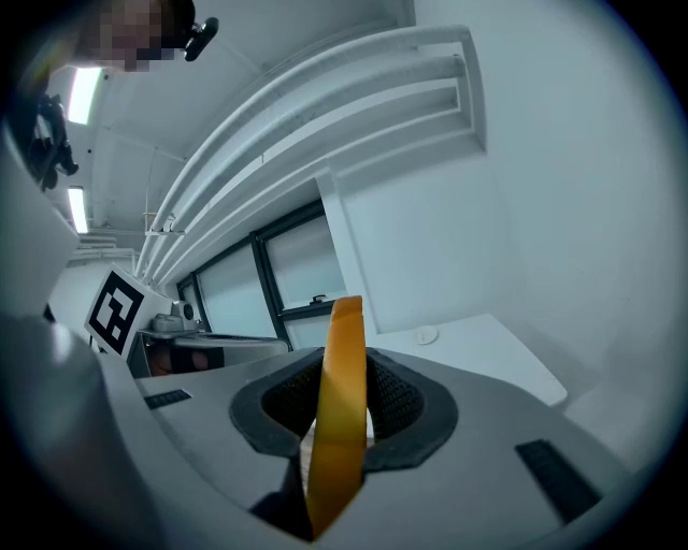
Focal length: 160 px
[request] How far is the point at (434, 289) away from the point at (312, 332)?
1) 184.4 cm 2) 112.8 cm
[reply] 2
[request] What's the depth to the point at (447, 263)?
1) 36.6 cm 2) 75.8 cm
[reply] 2
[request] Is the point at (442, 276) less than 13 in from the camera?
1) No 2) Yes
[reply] 1
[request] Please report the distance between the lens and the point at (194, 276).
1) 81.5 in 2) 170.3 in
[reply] 1
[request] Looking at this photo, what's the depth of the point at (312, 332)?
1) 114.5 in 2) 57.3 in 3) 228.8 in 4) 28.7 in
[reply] 2
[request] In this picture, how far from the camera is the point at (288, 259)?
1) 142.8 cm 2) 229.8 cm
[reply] 1
